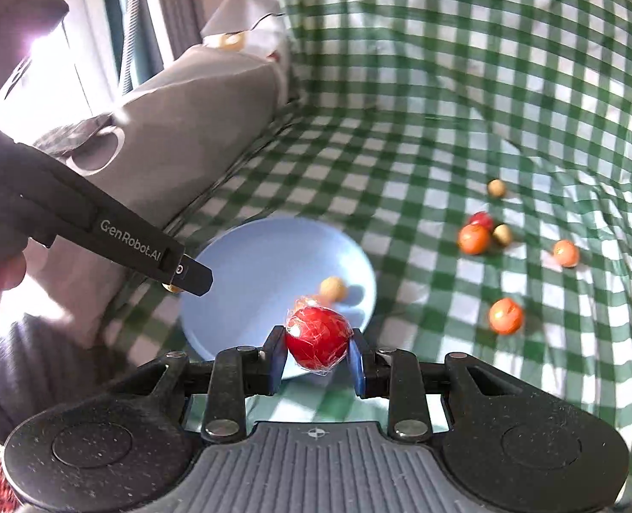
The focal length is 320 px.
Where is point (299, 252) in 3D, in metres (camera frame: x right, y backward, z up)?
(-0.018, -0.357, 0.005)

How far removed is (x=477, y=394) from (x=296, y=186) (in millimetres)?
410

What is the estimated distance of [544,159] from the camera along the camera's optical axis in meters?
0.44

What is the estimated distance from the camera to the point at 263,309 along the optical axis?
315 millimetres

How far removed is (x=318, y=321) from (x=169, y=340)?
0.23 metres

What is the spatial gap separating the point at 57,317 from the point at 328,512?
1.147ft

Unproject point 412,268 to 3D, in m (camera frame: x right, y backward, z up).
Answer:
(0.108, -0.346, -0.013)

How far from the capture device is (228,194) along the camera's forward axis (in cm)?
44.6

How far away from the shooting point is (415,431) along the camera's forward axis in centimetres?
5.6

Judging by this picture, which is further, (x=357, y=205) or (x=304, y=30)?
(x=304, y=30)

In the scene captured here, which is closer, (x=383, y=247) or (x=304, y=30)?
(x=383, y=247)

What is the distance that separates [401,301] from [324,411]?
135mm

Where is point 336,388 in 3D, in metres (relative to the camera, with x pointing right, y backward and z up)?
(0.017, -0.262, -0.115)

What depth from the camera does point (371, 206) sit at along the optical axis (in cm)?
41.8

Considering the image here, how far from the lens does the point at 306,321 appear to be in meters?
0.13

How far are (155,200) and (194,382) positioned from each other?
31.8 cm

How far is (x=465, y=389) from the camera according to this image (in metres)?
0.07

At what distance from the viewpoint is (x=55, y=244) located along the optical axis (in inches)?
9.50

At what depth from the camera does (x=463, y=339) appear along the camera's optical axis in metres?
0.28

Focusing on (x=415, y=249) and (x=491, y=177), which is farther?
(x=491, y=177)

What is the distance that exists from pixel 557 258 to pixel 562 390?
0.583 feet

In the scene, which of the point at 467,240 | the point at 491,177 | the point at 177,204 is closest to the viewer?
the point at 467,240

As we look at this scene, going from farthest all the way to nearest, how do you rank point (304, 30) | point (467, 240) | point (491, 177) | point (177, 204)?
point (304, 30) > point (491, 177) > point (177, 204) > point (467, 240)
